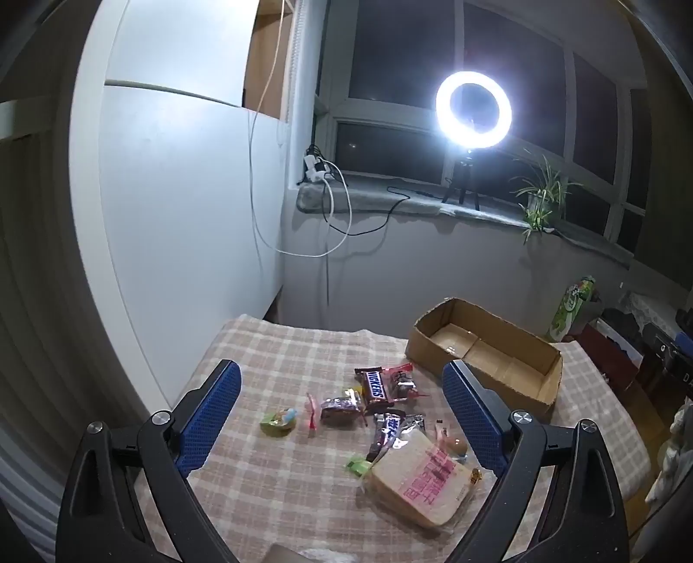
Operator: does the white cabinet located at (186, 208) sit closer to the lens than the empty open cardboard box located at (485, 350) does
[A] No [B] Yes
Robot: [B] Yes
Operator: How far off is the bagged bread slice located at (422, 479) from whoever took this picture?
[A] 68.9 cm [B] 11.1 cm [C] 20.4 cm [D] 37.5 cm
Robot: [C] 20.4 cm
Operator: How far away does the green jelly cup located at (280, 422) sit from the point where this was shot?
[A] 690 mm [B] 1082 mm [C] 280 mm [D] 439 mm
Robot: [C] 280 mm
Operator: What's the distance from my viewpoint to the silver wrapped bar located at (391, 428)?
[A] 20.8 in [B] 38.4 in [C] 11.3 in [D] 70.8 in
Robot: [C] 11.3 in
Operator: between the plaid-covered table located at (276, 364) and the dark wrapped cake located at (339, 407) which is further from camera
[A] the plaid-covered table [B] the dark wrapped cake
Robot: [A] the plaid-covered table
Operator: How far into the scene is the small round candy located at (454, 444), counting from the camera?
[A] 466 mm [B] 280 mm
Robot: [B] 280 mm
